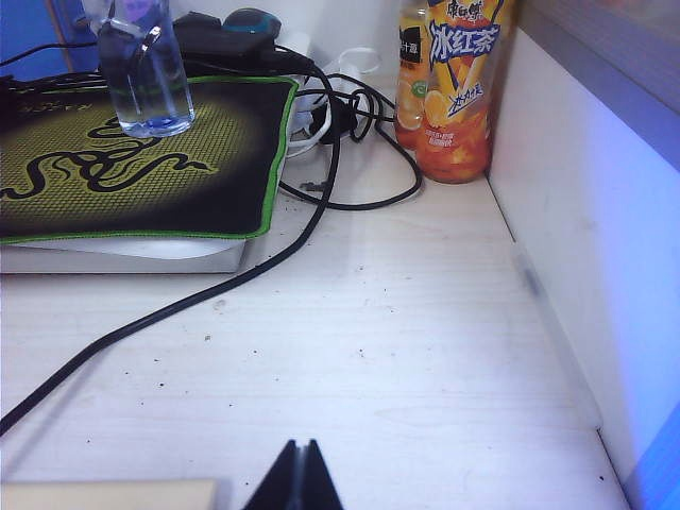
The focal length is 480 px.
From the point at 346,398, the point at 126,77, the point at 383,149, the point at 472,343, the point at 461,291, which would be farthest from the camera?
the point at 383,149

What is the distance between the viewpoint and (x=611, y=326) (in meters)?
0.232

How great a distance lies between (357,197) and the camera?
16.72 inches

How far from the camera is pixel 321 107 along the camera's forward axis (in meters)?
0.492

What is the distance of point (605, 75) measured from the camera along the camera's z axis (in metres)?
0.240

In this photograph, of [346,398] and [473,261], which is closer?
[346,398]

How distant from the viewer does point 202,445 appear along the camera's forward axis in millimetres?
240

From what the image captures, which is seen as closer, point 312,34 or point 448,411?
point 448,411

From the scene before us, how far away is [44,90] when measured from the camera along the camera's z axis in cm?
46.4

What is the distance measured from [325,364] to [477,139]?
24.7cm

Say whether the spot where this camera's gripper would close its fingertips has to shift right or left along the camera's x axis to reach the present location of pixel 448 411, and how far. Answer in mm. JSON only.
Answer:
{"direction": "right", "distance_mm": 62}

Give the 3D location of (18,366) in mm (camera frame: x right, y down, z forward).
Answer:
(-191, 66, 283)

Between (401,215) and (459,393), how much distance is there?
0.177m

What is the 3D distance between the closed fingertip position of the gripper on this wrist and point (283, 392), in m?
0.175

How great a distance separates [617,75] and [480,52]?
15.7 centimetres

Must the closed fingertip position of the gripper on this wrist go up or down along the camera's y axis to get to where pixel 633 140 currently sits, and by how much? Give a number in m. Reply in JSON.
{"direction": "up", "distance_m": 0.087}

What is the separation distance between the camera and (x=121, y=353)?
0.950 feet

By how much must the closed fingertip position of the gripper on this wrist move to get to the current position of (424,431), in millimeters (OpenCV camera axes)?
(48, 52, 148)

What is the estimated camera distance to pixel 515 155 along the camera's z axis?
370 millimetres

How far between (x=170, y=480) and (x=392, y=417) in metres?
0.111

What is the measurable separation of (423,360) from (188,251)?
0.493 feet

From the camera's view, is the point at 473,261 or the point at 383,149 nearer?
the point at 473,261

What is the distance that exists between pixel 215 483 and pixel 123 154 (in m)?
0.241

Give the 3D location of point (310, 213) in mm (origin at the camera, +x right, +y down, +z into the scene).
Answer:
(-30, -34, 405)

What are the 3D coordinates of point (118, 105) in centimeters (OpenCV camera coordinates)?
(-17.3, -11.2, 36.9)

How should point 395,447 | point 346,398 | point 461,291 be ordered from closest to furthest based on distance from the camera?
point 395,447 → point 346,398 → point 461,291

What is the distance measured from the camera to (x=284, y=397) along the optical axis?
10.29 inches
